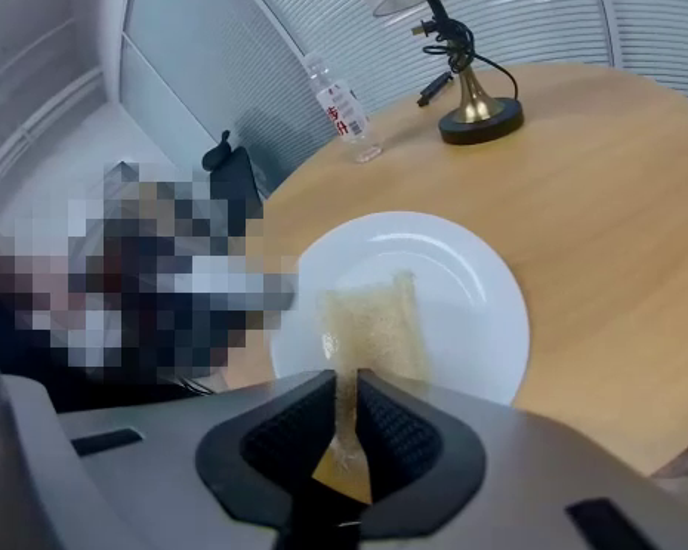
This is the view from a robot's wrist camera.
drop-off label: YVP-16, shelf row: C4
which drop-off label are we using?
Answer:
YVP-16
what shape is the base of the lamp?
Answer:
The lamp's base is round.
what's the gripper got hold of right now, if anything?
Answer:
a thin, pale yellowish sheet
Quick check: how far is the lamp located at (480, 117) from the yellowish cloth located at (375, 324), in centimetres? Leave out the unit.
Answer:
32.3
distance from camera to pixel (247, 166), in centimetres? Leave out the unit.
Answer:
119.1
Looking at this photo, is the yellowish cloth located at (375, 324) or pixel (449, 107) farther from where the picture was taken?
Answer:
pixel (449, 107)
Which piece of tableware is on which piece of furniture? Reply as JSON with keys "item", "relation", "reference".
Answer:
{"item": "white plate", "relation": "on", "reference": "wooden table"}
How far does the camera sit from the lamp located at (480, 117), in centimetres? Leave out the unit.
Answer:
23.9
